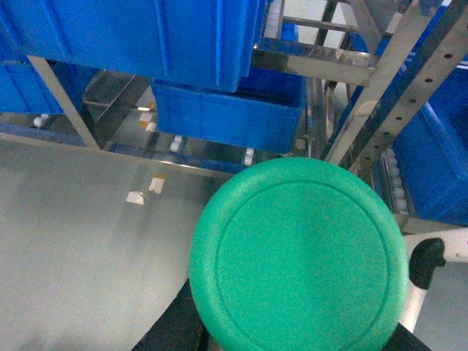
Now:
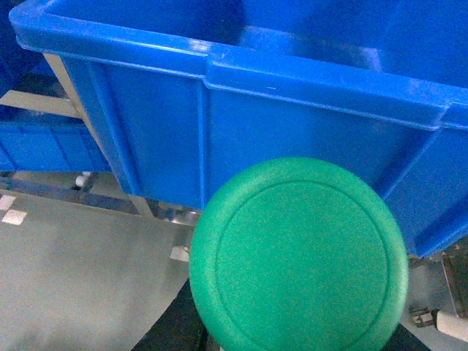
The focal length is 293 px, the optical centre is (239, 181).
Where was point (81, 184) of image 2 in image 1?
[39, 124]
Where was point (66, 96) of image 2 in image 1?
out of view
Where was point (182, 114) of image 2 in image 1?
out of view
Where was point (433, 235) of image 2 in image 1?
[215, 56]
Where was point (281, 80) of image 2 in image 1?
out of view
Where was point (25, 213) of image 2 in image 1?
out of view
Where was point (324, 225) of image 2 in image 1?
moved
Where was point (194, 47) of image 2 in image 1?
out of view
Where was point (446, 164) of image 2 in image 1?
out of view
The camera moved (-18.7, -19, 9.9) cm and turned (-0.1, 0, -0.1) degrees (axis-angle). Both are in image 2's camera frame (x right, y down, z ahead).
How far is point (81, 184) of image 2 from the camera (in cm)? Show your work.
Same point in image 1: (39, 124)
Lens distortion: small
Corrected for the turn = (39, 124) rotated by (0.1, 0, 0.1) degrees = (39, 123)
Disparity in y = 123 − 184 = -61 px
Pixels from centre = 123 − 181 = -58 px
Depth = (focal length × move down − pixels from centre × move ahead) / disparity = (293 × (-19) − (-58) × 9.9) / (-61) = (-5567 − (-574.2)) / (-61) = -4992.8 / (-61) = 81.8 cm
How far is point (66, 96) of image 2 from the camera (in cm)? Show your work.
Same point in image 1: out of view, so can't triangulate
Estimated depth ≈ 40.2 cm
